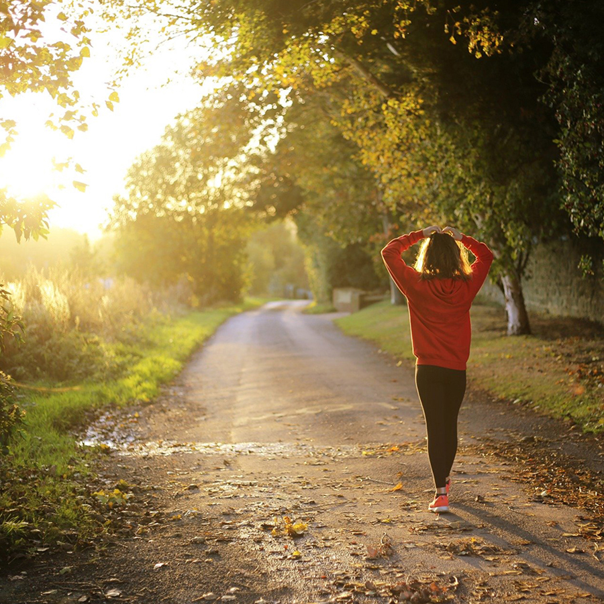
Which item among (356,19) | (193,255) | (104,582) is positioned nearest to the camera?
(104,582)

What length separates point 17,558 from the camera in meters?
5.05

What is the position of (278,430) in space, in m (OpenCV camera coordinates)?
(-0.31, 1.70, 9.64)

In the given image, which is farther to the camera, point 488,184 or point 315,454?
point 488,184

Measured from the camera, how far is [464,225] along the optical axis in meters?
16.2

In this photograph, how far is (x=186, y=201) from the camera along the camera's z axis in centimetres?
4412

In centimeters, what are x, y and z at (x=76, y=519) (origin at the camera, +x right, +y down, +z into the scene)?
(-177, 171, 574)

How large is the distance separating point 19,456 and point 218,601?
4206mm

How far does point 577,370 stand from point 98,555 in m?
9.07

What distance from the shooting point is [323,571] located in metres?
4.65

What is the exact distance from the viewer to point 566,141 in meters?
9.63

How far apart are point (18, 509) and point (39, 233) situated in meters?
2.16

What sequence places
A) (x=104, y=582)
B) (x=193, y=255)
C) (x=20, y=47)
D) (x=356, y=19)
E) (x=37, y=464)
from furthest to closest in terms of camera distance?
(x=193, y=255) → (x=356, y=19) → (x=37, y=464) → (x=20, y=47) → (x=104, y=582)

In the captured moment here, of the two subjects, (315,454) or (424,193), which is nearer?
(315,454)

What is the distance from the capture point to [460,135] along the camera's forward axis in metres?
13.8

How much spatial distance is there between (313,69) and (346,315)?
79.0 ft

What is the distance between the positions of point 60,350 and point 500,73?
929 cm

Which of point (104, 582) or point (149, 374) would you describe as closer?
point (104, 582)

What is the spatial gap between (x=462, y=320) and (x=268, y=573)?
2.56 m

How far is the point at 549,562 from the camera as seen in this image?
464 cm

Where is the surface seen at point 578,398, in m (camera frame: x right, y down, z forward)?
(3.85, 1.35, 10.17)

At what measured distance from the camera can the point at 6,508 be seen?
5.66 m

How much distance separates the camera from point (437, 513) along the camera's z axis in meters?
5.81
